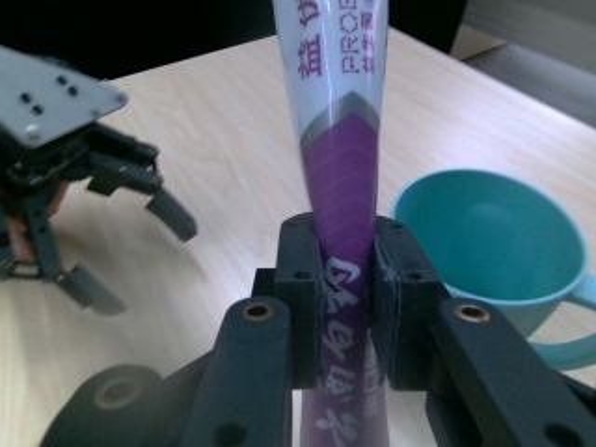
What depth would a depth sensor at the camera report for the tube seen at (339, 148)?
Roughly 0.082 m.
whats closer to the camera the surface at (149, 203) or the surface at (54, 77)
The surface at (54, 77).
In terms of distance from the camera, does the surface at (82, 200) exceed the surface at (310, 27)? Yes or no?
Yes.
